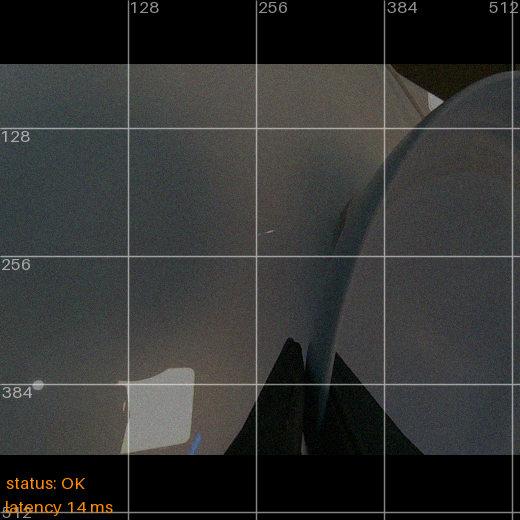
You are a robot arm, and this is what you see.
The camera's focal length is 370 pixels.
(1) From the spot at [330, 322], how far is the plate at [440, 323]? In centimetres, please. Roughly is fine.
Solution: That's roughly 8 centimeters.
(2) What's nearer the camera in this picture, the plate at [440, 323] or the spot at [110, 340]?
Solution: The plate at [440, 323] is nearer the lens.
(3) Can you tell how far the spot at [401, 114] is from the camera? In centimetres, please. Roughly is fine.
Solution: The spot at [401, 114] sits about 53 centimeters away.
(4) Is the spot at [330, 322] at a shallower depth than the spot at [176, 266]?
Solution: Yep
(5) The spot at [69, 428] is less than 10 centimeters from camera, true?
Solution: Nope
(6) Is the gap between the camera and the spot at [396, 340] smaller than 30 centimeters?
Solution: Yep
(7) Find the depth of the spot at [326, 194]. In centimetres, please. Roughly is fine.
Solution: Roughly 45 centimeters from the viewpoint.
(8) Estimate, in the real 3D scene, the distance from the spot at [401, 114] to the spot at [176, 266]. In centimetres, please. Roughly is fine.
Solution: ~40 centimeters
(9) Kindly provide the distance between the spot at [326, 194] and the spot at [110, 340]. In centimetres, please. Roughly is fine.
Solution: Straight line: 29 centimeters.
